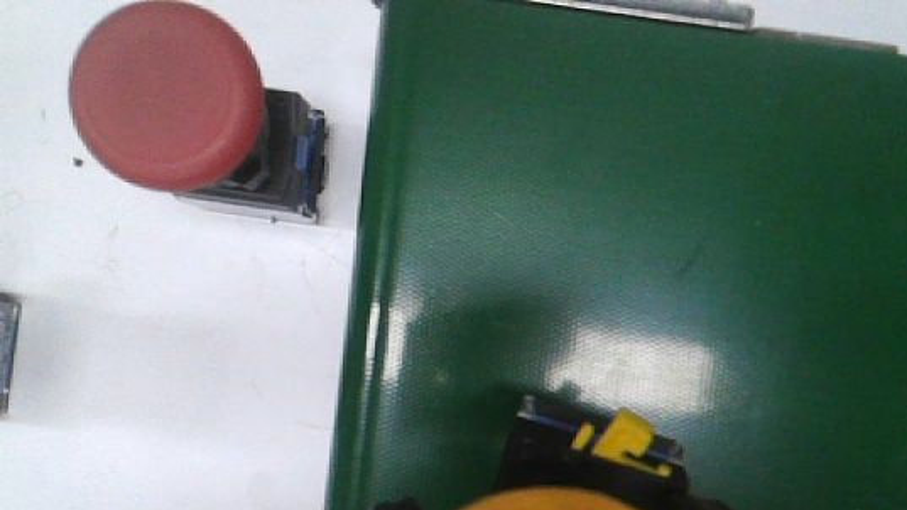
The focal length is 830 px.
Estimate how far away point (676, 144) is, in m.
0.180
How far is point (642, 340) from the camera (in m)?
0.181
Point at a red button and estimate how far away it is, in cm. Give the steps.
Location: (166, 85)
Opposite edges: (70, 95), (262, 95)
Apparent size = 262 - 70 = 192 px
Actual size ~ 3.8 cm
Depth = focal length * actual size / apparent size = 830 * 3.8 / 192 = 16.4 cm
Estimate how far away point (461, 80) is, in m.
0.177
